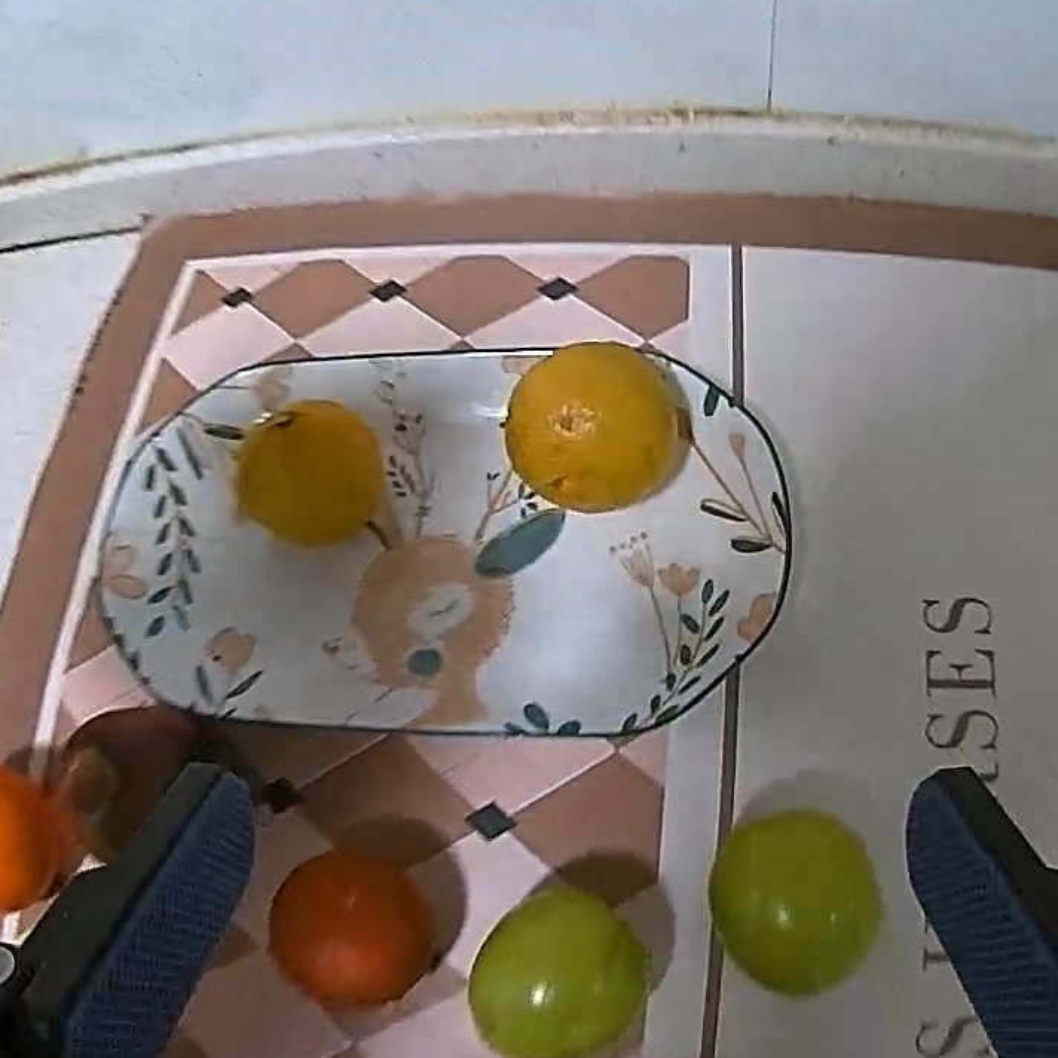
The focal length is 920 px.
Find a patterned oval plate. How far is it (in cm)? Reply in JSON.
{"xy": [479, 607], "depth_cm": 34.1}
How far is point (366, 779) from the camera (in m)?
0.323
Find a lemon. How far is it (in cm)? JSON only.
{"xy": [595, 412], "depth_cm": 30.5}
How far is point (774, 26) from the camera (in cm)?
34.7
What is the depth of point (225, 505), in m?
0.370
